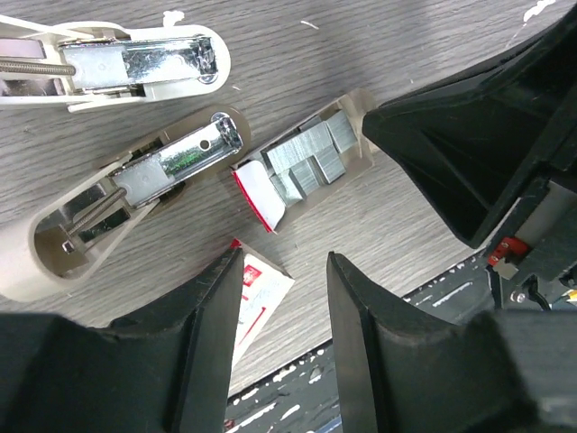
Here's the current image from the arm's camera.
What's the depth to the red-and-white staple box at (257,289) in cm?
17.4cm

Which way must you shift to be aligned with the red-and-white staple box at (257,289): left or right?
Left

